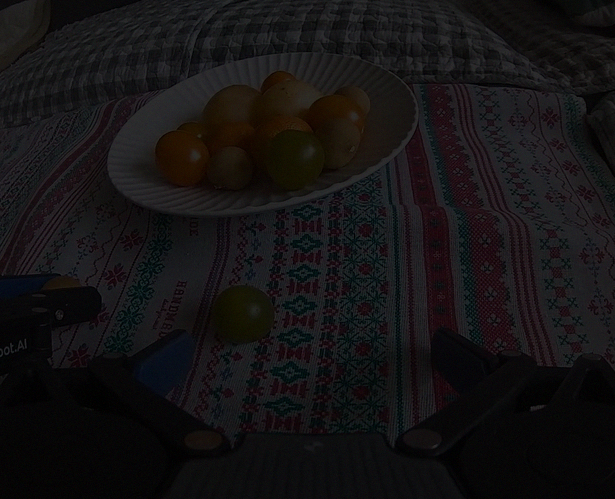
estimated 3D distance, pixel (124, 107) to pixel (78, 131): 6.5 centimeters
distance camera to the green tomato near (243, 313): 15.7 centimeters
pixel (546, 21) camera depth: 36.4 centimeters
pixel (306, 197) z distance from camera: 16.7 centimeters
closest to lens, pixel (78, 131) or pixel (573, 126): pixel (573, 126)
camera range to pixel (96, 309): 16.9 centimeters
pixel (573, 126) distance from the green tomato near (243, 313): 30.1 centimeters
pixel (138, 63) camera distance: 35.2 centimeters
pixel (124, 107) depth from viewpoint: 33.6 centimeters
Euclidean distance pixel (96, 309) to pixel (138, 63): 31.5 centimeters
